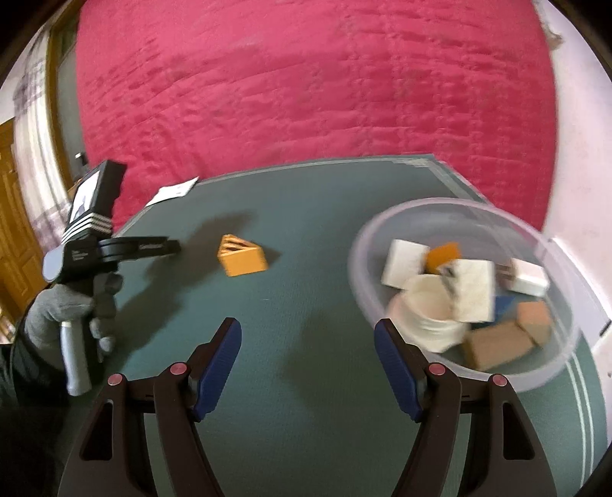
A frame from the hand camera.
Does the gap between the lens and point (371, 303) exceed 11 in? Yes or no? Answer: no
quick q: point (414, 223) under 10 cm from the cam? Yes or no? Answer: no
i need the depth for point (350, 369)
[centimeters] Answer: The depth is 14.5 cm.
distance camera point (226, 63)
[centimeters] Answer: Approximately 41.5 cm.
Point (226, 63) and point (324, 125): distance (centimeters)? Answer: roughly 31.1 cm
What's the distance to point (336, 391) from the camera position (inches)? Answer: 5.3 in, roughly.
